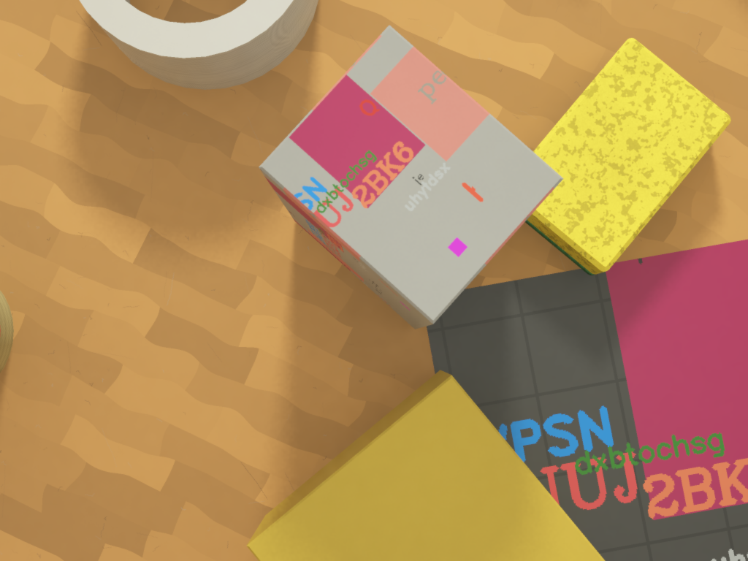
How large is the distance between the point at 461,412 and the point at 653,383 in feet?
0.370

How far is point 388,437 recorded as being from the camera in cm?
35.3

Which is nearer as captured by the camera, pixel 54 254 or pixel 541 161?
pixel 541 161

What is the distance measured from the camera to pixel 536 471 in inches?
16.34

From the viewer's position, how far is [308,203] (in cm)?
29.0

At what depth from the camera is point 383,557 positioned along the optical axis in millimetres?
350

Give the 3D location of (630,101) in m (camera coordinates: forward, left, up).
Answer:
(0.399, -0.111, 0.077)

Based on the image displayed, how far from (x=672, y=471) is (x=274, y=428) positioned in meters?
0.180

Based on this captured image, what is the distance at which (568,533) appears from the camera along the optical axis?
0.351 meters

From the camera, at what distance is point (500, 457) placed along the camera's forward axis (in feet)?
1.158

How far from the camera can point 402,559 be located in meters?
0.350

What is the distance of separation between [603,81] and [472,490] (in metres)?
0.184

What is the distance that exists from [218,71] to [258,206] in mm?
63

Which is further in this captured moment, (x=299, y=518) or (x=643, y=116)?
(x=643, y=116)

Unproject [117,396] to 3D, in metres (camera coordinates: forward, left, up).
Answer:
(0.418, 0.116, -0.052)

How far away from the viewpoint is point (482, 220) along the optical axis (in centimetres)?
28.9

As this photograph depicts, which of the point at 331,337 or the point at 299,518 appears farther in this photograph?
the point at 331,337

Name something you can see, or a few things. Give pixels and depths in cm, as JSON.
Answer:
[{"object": "sponge", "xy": [621, 155], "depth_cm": 39.8}]
